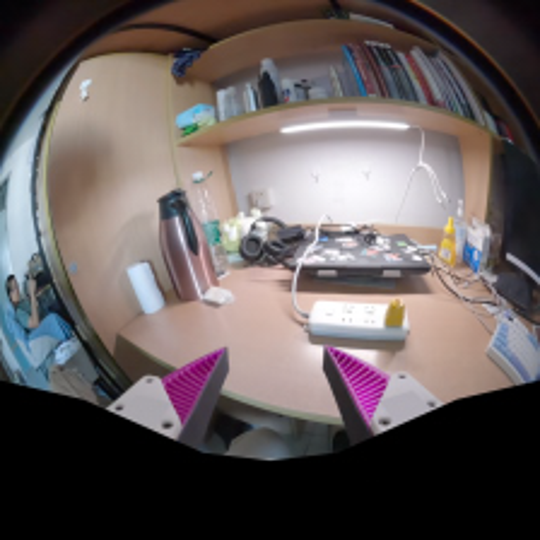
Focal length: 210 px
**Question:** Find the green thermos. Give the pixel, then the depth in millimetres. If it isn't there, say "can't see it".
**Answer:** can't see it

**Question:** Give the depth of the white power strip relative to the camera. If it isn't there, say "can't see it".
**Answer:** approx. 343 millimeters

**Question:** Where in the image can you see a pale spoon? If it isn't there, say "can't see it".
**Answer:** can't see it

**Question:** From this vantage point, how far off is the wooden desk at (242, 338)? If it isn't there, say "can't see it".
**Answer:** approx. 376 millimeters

